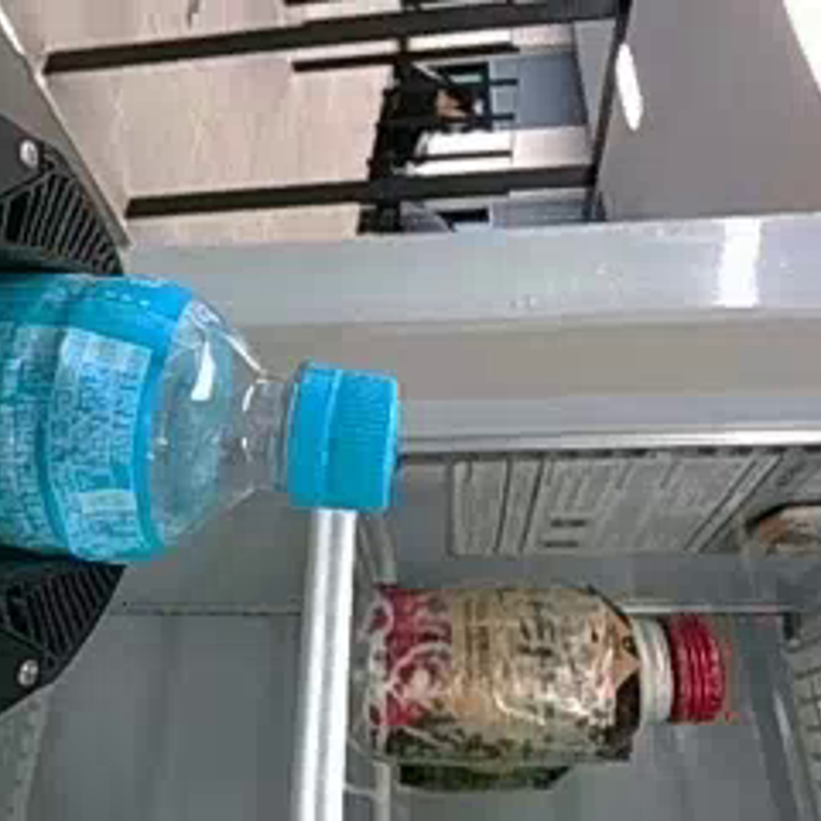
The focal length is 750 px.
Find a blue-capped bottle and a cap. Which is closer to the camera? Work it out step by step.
Blue-capped bottle: at (46, 412), depth ~ 14.0 cm
Cap: at (343, 436), depth ~ 16.1 cm
Depths: 14.0 < 16.1
Closer: blue-capped bottle
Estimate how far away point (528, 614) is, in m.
0.26
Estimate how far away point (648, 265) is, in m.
0.24
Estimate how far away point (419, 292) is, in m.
0.25
